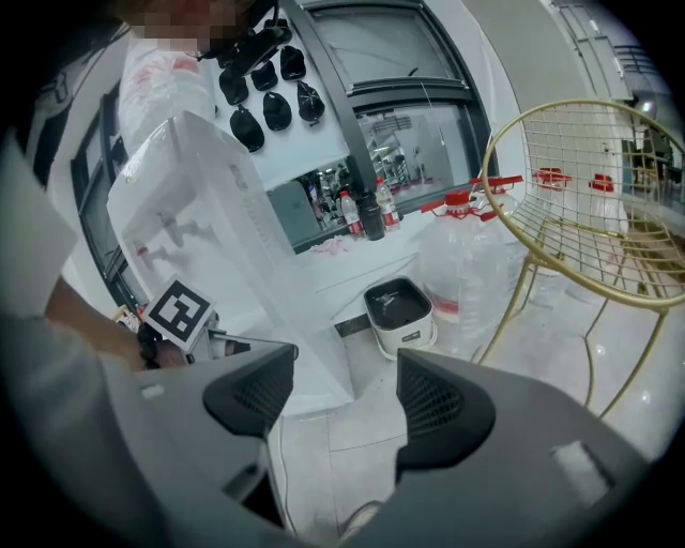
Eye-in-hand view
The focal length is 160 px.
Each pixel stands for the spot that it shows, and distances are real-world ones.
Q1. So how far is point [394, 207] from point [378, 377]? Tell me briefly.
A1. Estimated: 67.6cm.

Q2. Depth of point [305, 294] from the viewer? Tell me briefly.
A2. Point [305, 294] sits about 47.7cm away.

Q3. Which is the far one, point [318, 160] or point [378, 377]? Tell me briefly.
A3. Point [318, 160] is the farther one.

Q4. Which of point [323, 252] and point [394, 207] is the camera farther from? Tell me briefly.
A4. Point [323, 252] is further.

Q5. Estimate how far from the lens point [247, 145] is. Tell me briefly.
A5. I'd say 63.0cm.

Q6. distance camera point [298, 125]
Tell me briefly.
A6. The camera is 66.2cm from point [298, 125].

